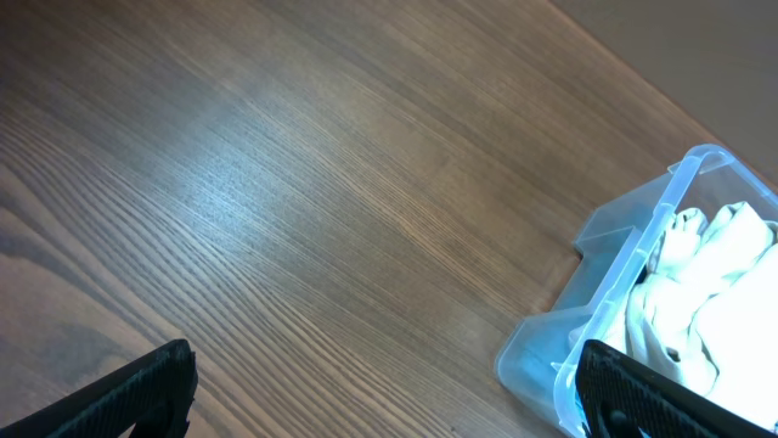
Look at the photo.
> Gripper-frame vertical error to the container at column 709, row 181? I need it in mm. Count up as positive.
-51
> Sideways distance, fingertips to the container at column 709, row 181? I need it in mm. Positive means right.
287
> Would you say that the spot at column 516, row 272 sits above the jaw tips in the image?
yes
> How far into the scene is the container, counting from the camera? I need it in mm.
350
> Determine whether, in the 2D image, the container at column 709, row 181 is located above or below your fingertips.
above
